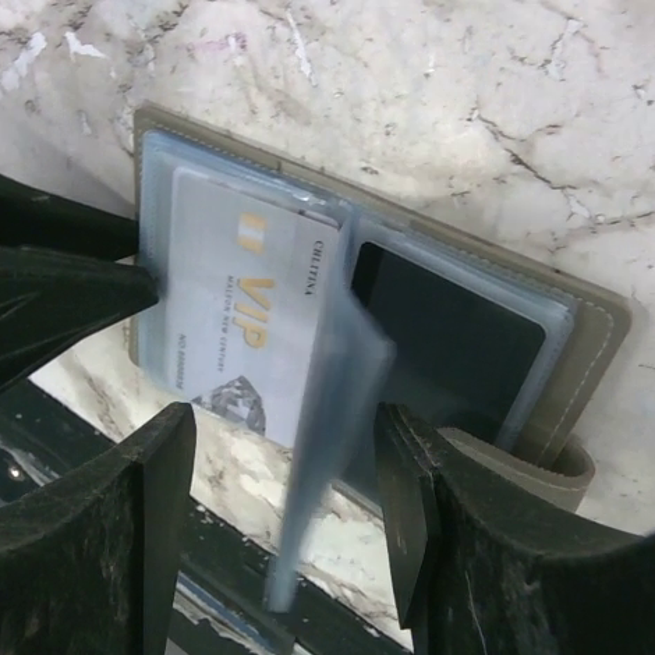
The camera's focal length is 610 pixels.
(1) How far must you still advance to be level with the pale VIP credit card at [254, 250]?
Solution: 5.2 centimetres.
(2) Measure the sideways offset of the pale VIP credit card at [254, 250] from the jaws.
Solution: 1.0 centimetres to the left.
